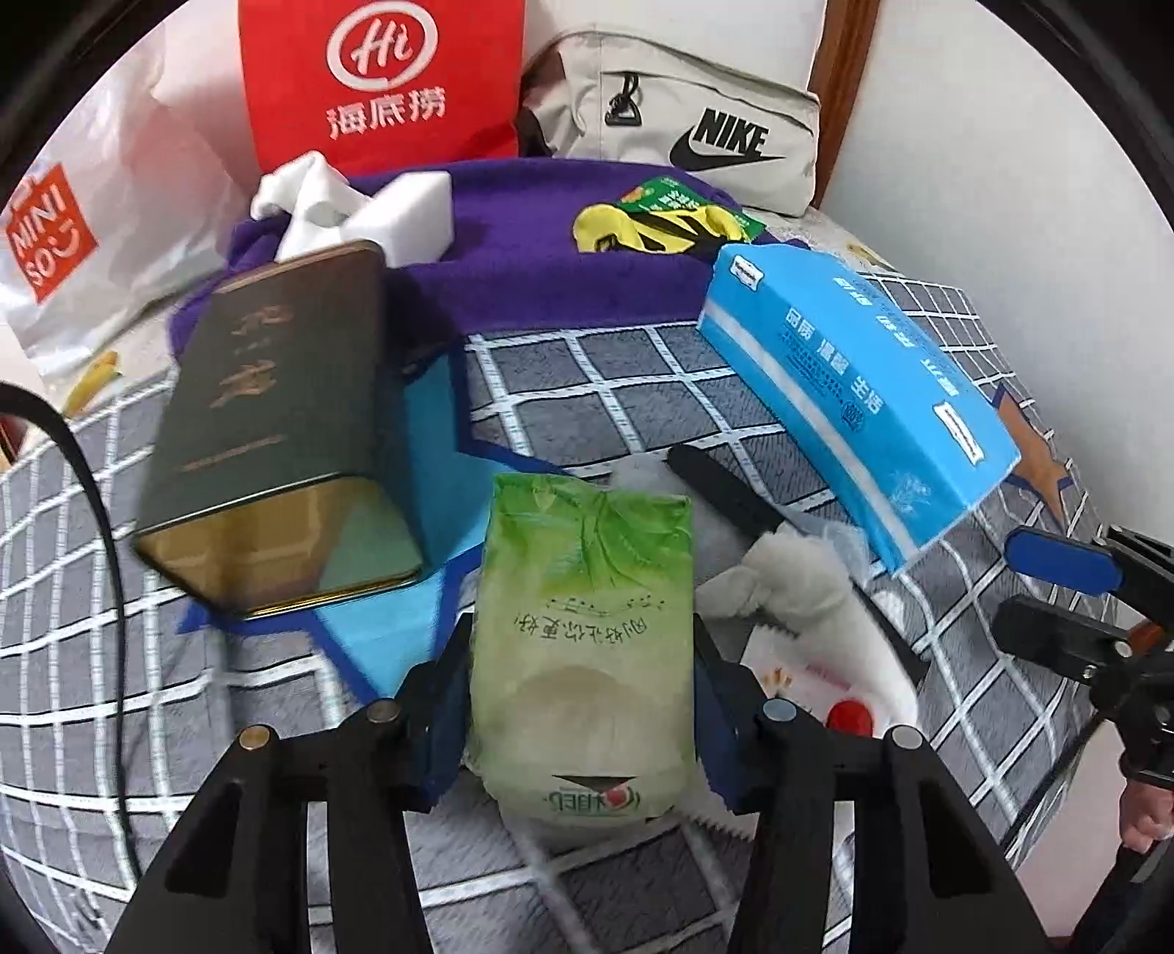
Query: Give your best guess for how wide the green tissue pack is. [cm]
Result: 4.8
